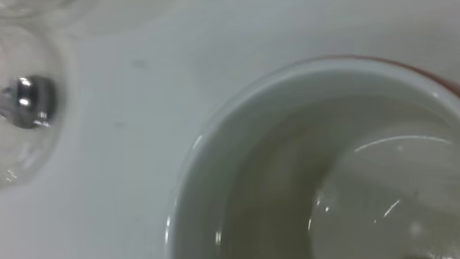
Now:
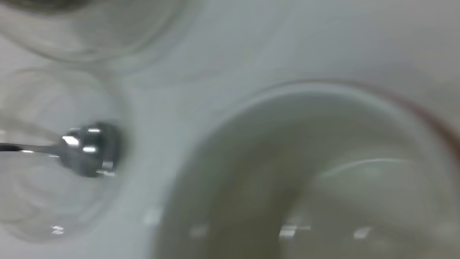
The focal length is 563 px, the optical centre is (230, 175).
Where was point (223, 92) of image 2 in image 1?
[142, 41]
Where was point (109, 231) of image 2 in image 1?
[48, 178]
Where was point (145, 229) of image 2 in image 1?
[79, 175]
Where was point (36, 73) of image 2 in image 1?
out of view
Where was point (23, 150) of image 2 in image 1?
out of view
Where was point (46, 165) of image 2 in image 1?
out of view
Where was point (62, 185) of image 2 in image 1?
[5, 136]
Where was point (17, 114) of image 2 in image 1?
out of view
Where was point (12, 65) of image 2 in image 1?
out of view
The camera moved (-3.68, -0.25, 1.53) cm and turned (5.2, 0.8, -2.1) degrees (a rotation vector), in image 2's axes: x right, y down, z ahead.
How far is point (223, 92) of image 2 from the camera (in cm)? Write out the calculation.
Match in image 1: (142, 41)
Lens distortion: small
Without the rotation = (142, 41) rotated by (-5.2, -0.8, 2.1) degrees = (140, 91)
Shift in x = 140 − 223 = -83 px
Pixels from centre = 140 − 230 = -90 px
Depth = (focal length × move right − pixels from centre × move ahead) ÷ shift = (563 × (-3.68) − (-90) × 1.53) ÷ (-83) = (-2071.84 − (-137.7)) ÷ (-83) = -1934.14 ÷ (-83) = 23.3 cm
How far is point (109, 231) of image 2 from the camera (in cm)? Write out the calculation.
Match in image 1: (48, 178)
Lens distortion: small
Without the rotation = (48, 178) rotated by (-5.2, -0.8, 2.1) degrees = (38, 222)
Shift in x = 38 − 109 = -71 px
Pixels from centre = 38 − 230 = -192 px
Depth = (focal length × move right − pixels from centre × move ahead) ÷ shift = (563 × (-3.68) − (-192) × 1.53) ÷ (-71) = (-2071.84 − (-293.76)) ÷ (-71) = -1778.08 ÷ (-71) = 25.0 cm
